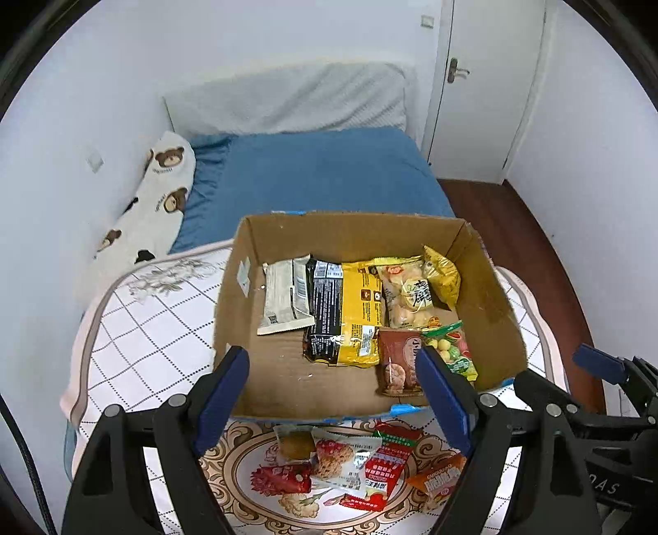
Operator: For this image, determine the depth of the point at (x=300, y=85). I need it in m.
Robot: 1.099
Operator: Is the point at (x=351, y=111) in front of the point at (x=193, y=174), as seen from the camera? Return a boolean.
Robot: False
Operator: distance from camera to the point at (x=352, y=88), in m?
Robot: 1.126
Operator: For this image, is the point at (x=142, y=308) less than 0.7 m away from the camera? Return a boolean.
Robot: True
Operator: At what distance from the camera does the point at (x=439, y=79) appear, in m?
Robot: 1.097
Operator: Please tell me the depth of the point at (x=209, y=163) as seen from the camera. I need it in m.
Robot: 1.135
Operator: What is the Euclidean distance between the point at (x=352, y=88) and the point at (x=351, y=111), in m?
Robot: 0.147
Operator: What's the straight distance from the point at (x=193, y=174) over to the point at (x=300, y=85), in m?
Robot: 0.754
